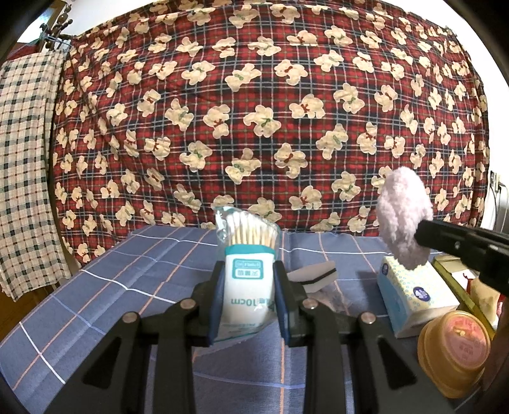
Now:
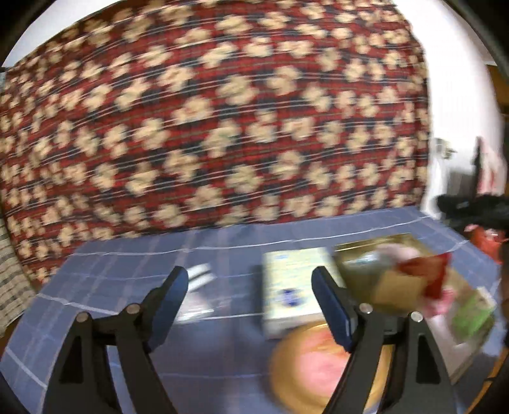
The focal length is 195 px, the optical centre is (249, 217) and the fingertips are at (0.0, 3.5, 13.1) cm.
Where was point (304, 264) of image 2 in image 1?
[420, 269]
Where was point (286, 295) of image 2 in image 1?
[419, 291]
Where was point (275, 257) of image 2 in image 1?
[396, 261]
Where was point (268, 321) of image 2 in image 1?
[404, 317]
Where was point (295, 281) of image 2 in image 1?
[419, 280]
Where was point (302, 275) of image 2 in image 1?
[423, 277]
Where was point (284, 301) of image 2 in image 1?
[420, 296]
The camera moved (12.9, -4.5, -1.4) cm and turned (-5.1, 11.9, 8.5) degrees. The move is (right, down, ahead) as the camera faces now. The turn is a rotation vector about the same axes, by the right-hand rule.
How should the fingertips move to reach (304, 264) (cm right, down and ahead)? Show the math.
Same point in image 1: (420, 269)
Lens distortion: too large to triangulate
Depth ≈ 25.1 cm
Right of the camera ≈ 7.5 cm
Down from the camera ≈ 6.4 cm
From the fingertips = (right, down, depth) − fingertips = (7.5, 6.4, 25.1) − (0.0, 3.5, 13.1) = (7.5, 2.9, 12.0) cm
Between the fingers? no
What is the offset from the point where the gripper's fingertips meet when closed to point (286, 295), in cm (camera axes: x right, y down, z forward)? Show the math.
Same point in image 1: (419, 291)
Lens distortion: too large to triangulate
Depth ≈ 20.6 cm
Right of the camera ≈ 4.2 cm
Down from the camera ≈ 8.8 cm
From the fingertips = (right, down, depth) − fingertips = (4.2, 8.8, 20.6) − (0.0, 3.5, 13.1) = (4.2, 5.3, 7.5) cm
Between the fingers? no
